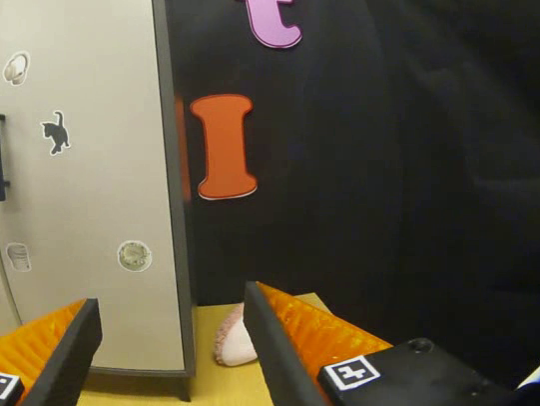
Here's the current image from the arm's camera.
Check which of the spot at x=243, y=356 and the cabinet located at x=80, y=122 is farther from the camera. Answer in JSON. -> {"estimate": "spot at x=243, y=356"}
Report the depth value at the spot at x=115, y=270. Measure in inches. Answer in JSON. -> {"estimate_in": 14.6}
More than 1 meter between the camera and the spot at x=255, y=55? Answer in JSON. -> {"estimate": false}
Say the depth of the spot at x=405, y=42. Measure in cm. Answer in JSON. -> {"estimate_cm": 85.2}
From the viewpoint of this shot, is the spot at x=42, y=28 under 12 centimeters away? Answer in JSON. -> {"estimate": false}
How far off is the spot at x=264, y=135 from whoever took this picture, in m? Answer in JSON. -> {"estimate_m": 0.874}
